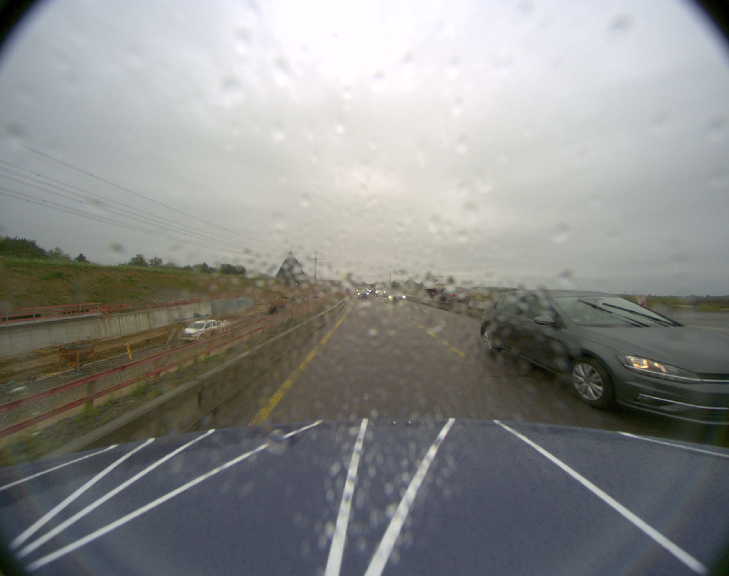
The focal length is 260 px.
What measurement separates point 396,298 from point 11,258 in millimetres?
44734

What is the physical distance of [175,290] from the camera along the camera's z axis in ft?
150

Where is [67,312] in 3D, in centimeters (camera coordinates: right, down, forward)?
(-2946, 214, 2526)

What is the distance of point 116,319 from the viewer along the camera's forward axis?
30318 millimetres

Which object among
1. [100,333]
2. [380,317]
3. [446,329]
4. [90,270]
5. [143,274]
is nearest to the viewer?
[446,329]

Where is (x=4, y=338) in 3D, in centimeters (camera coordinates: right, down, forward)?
(-2983, 390, 2114)

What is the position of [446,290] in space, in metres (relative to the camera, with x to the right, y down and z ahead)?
(11.30, -0.09, 36.04)

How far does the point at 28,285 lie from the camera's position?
27.3 m

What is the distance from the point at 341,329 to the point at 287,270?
3.20m

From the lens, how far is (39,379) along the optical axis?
1599 cm

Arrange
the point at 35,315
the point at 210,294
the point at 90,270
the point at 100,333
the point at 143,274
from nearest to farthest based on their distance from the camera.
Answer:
the point at 35,315
the point at 100,333
the point at 90,270
the point at 143,274
the point at 210,294

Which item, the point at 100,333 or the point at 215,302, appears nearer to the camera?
the point at 100,333

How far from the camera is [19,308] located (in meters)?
24.4

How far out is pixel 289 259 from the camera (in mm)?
9950

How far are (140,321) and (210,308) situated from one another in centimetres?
1451

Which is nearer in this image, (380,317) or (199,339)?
(380,317)

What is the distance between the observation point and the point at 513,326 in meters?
4.74

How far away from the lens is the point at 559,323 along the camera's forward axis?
17.8 feet

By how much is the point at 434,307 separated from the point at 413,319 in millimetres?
7715

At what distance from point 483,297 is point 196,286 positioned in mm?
53170

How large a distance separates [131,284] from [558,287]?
60.8 metres

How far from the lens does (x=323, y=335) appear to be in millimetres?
9220

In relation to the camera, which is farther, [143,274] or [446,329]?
[143,274]
